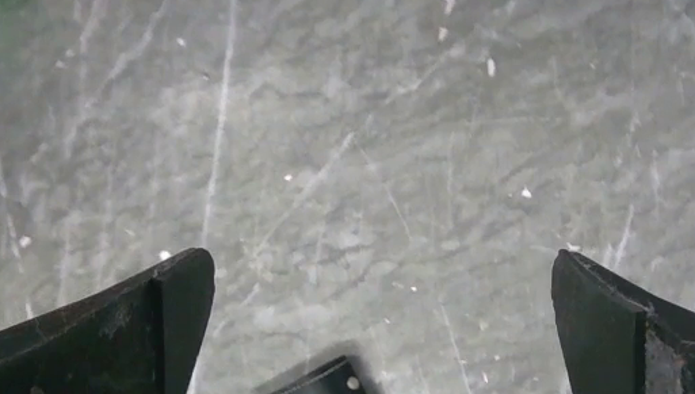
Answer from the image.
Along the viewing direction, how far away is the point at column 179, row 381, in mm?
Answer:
The distance between the lens and the point at column 179, row 381 is 132 mm.
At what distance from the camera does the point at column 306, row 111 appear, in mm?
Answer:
From the viewpoint of this photo, the point at column 306, row 111 is 337 mm away.
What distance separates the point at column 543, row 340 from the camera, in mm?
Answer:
Seen from the camera, the point at column 543, row 340 lies at a depth of 296 mm.
